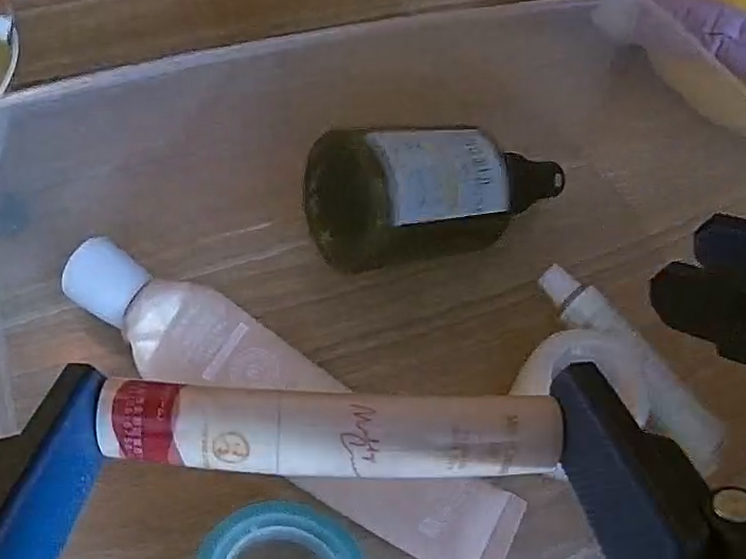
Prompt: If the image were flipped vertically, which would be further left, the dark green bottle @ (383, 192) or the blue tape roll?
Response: The blue tape roll

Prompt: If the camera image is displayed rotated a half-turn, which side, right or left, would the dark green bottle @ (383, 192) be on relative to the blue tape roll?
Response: Left

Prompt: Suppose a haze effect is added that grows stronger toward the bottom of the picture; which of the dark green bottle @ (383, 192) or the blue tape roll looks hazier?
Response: The blue tape roll

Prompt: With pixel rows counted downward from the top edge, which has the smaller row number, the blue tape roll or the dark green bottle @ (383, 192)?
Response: The dark green bottle

